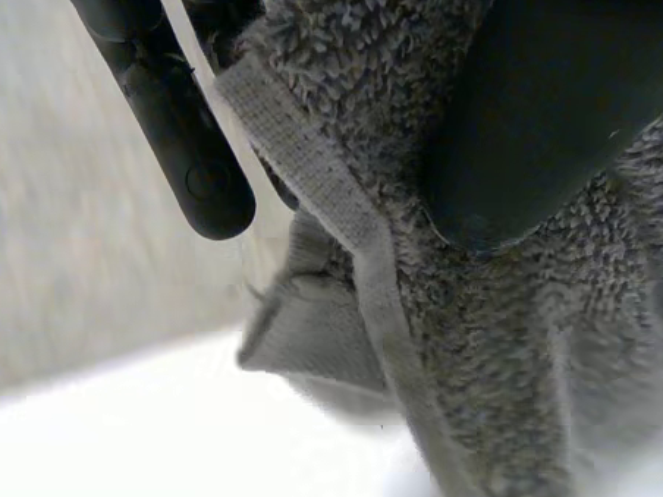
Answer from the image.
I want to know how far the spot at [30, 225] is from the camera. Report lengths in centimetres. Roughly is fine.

Close to 64 centimetres.

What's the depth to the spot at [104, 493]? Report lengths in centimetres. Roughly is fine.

The depth is 46 centimetres.

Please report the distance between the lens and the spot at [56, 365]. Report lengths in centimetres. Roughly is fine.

The camera is 66 centimetres from the spot at [56, 365].

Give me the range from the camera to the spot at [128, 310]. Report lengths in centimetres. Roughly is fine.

It's about 68 centimetres away.

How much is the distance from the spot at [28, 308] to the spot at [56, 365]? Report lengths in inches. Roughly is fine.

Roughly 3 inches.

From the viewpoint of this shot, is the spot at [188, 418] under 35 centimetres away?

no

